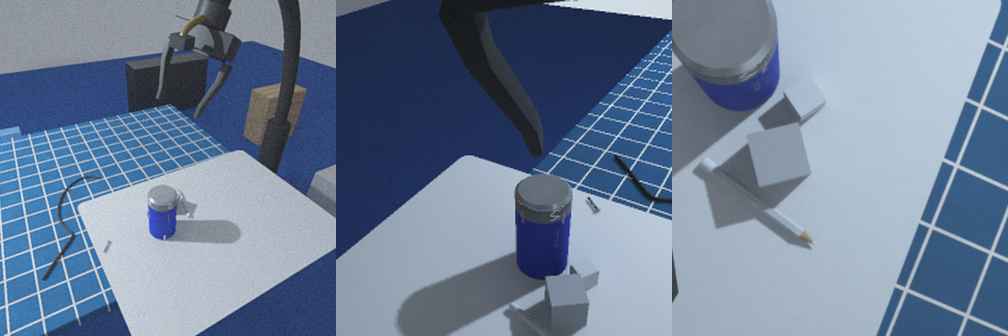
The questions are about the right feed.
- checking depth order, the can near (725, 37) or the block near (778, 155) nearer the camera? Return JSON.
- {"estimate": "can"}
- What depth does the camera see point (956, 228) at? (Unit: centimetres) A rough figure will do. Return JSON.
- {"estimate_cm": 41}
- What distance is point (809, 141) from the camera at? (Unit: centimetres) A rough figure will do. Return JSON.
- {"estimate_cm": 40}
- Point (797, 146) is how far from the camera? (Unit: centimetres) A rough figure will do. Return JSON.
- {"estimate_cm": 36}
